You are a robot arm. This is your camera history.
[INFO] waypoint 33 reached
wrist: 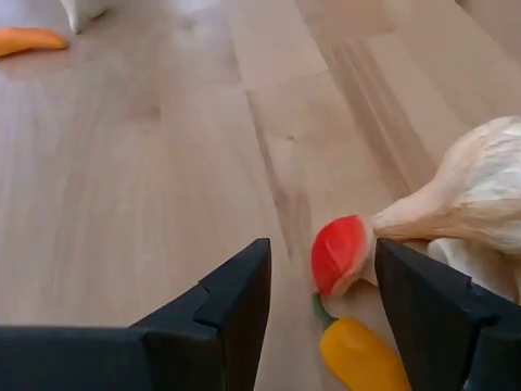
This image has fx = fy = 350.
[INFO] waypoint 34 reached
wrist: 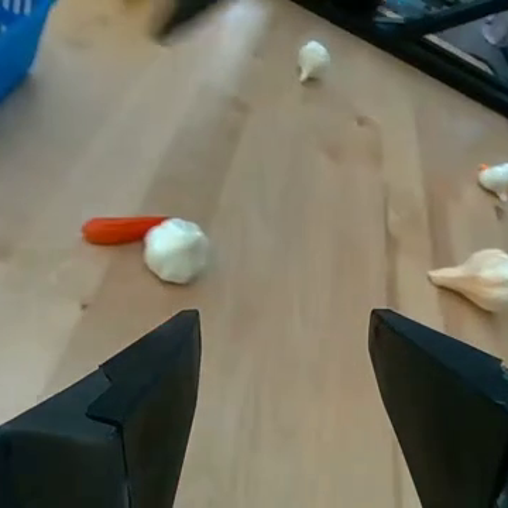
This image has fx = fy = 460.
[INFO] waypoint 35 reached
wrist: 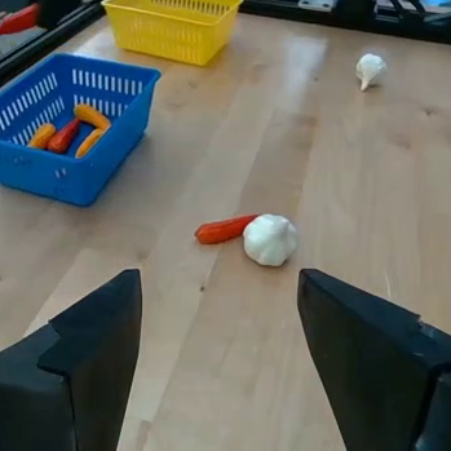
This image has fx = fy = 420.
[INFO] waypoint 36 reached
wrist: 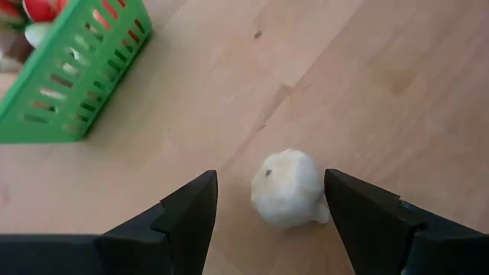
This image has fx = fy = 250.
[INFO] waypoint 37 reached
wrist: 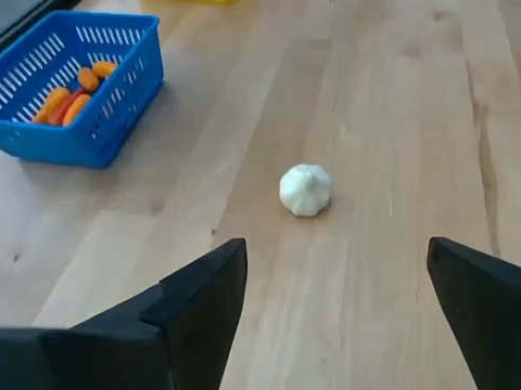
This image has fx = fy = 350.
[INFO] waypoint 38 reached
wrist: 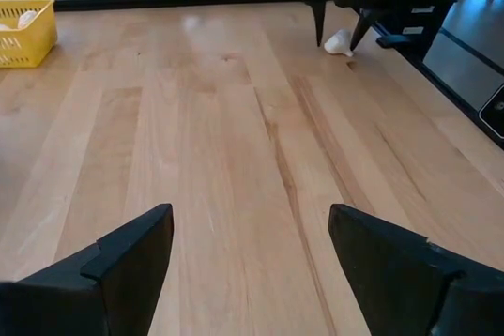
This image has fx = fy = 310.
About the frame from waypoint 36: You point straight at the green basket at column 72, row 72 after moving 9.6cm to the left and 4.5cm up.
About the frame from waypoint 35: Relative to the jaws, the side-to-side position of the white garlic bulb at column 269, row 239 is 4.9cm to the right.
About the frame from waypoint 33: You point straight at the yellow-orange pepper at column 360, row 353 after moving 1.0cm to the right and 2.2cm down.
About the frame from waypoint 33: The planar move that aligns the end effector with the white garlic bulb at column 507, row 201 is 5.1cm to the right and 2.1cm up.
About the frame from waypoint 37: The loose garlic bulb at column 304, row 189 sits 13.4cm from the gripper's fingertips.
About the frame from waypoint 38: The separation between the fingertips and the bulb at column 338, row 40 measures 41.2cm.
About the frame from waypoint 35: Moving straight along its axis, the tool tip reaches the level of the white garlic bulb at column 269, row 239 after 16.8cm.
